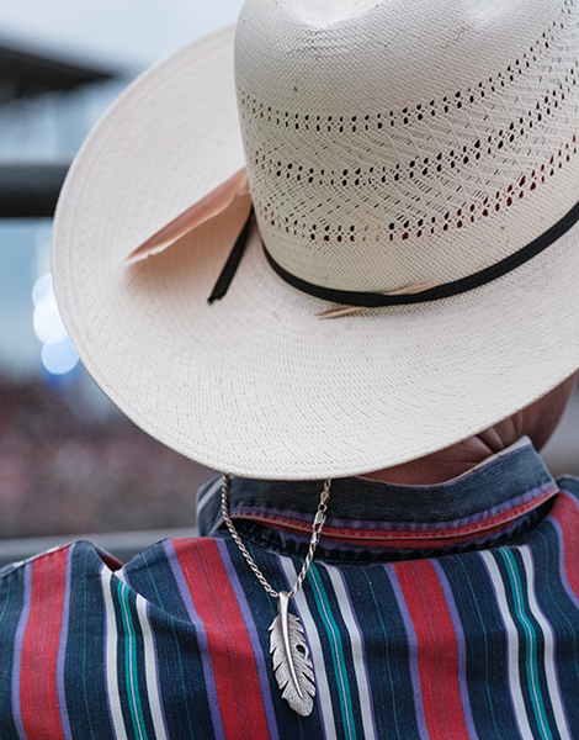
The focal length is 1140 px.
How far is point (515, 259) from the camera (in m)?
0.56
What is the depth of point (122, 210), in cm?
68.1
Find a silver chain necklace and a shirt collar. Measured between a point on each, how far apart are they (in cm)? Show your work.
Silver chain necklace: pixel (286, 623), depth ≈ 54.5 cm
Shirt collar: pixel (394, 505), depth ≈ 58.5 cm
Difference across the image ≈ 7.6 cm
Depth difference = 58.5 − 54.5 = 4.0 cm
Straight-line distance = √(difference across the image² + depth difference²) = √(7.6² + 4.0²) = 8.6 cm
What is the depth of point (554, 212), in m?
0.56
